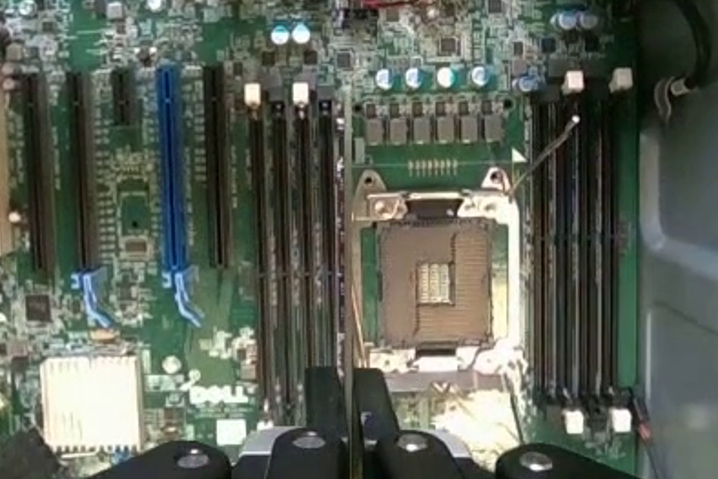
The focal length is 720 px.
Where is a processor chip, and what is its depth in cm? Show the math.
Position in the image: (432, 264)
Endpoints: (434, 225), (437, 343)
Apparent size = sqrt((437 - 434)^2 + (343 - 225)^2) = 118 px
Real size ≈ 5.4 cm
Depth = focal length * real size / apparent size = 720 * 5.4 / 118 = 32.9 cm
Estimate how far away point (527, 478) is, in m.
0.10
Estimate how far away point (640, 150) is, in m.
0.32
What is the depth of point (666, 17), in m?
0.29
